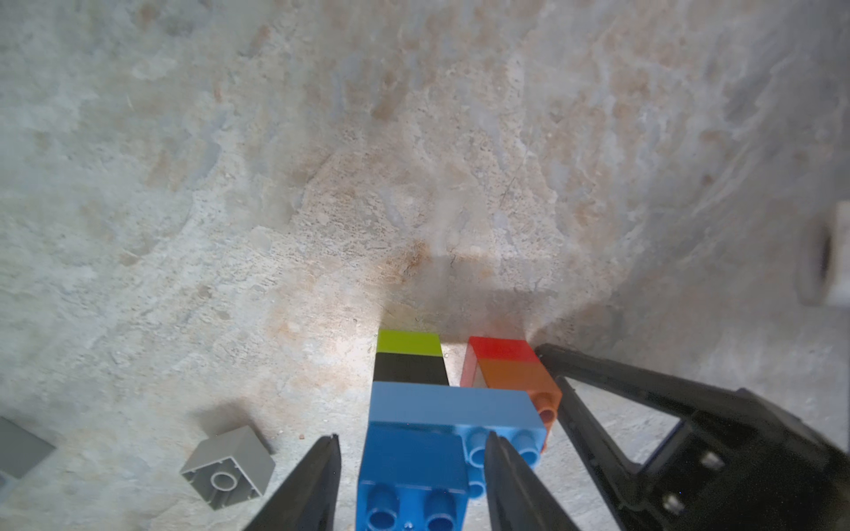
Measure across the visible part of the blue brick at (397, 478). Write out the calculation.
Actual size ≈ 3.0 cm
Edges: (359, 477), (468, 481)
Size in pixels = √((468 - 359)² + (481 - 477)²) = 109 px
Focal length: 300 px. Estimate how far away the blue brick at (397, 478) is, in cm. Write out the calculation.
Depth = focal length · actual size / size in pixels = 300 · 3.0 / 109 = 8.3 cm
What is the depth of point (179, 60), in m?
0.108
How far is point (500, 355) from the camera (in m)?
0.141
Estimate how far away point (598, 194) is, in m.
0.131
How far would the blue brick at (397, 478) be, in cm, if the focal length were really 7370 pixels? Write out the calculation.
Depth = focal length · actual size / size in pixels = 7370 · 3.0 / 109 = 202.8 cm
